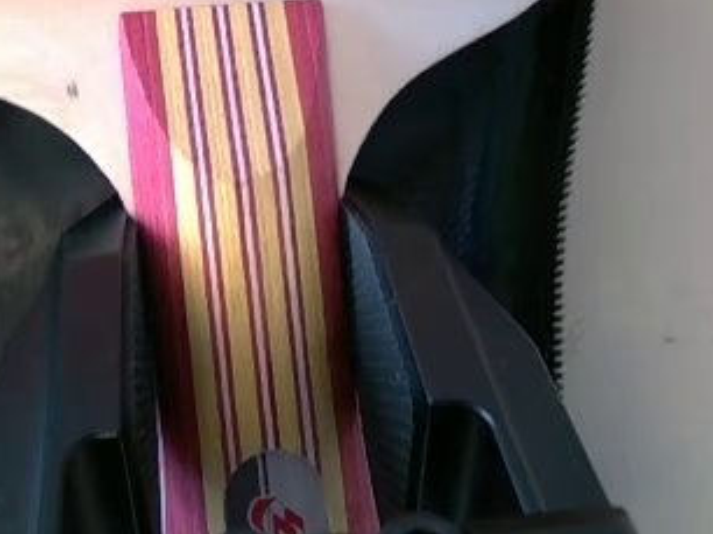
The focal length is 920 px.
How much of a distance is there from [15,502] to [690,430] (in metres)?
0.119

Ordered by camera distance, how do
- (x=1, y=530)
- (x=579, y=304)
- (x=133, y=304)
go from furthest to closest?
1. (x=579, y=304)
2. (x=133, y=304)
3. (x=1, y=530)

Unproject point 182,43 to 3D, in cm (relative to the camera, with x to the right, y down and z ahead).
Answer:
(-2.1, -2.7, 10.7)

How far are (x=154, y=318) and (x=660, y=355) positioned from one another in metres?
0.088

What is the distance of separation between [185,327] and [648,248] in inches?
3.27

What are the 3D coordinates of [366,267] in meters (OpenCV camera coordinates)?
(0.001, 0.000, 0.106)

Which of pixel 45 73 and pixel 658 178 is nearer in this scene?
pixel 45 73

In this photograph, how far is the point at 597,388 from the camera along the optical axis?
158 mm

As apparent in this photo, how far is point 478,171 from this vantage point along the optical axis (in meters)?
0.148

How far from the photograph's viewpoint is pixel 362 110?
0.372 ft

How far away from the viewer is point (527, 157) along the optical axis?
0.150 m

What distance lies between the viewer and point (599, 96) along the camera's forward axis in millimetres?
155

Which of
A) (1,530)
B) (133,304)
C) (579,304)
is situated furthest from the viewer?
(579,304)

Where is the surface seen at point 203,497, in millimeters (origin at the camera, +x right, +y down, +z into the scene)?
(-19, 28, 114)

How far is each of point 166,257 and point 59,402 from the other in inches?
1.25

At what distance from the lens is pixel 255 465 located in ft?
0.375

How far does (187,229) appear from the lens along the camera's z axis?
4.32 inches

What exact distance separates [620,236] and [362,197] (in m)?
0.059

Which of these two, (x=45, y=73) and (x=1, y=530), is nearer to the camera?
(x=1, y=530)

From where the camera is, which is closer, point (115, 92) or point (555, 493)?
point (555, 493)

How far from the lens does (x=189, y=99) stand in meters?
0.107

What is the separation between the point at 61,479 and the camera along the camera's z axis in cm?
7.5

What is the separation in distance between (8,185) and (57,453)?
0.249 feet
